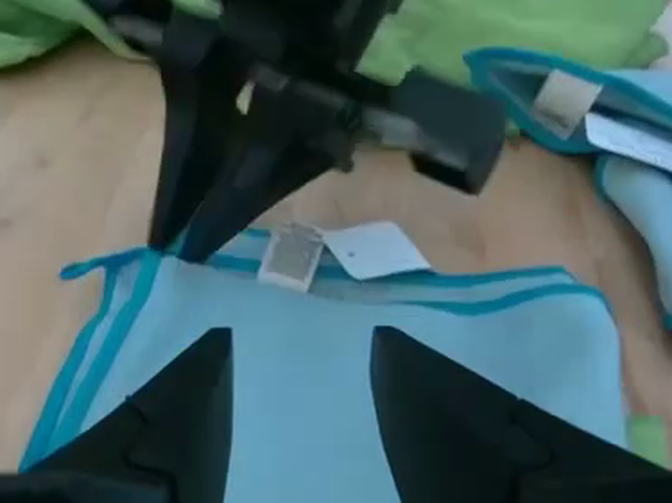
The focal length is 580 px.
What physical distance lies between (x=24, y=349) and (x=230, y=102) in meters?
0.14

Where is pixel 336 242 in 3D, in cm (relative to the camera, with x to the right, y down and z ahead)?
(-0.1, -0.4, 28.3)

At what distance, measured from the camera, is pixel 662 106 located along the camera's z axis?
12.23 inches

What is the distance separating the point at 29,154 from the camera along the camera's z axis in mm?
319

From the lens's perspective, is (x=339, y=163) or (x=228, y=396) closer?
(x=228, y=396)

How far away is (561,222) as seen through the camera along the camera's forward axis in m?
0.30

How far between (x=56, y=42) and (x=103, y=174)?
0.14 m

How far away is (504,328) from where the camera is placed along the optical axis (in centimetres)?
25.5

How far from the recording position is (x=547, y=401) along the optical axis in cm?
23.3

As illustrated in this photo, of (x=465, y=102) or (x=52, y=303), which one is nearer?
(x=465, y=102)

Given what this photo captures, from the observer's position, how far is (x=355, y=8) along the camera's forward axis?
195 mm

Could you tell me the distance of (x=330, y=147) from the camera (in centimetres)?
21.4

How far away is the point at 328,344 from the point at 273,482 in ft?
0.20

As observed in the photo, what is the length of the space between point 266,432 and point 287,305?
2.36 inches

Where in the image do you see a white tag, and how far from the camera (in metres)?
(373, 251), 0.279 metres

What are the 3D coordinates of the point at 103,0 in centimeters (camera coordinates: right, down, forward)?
(-9.0, -9.7, 21.4)

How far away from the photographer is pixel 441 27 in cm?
37.1

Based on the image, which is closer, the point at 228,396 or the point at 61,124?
the point at 228,396
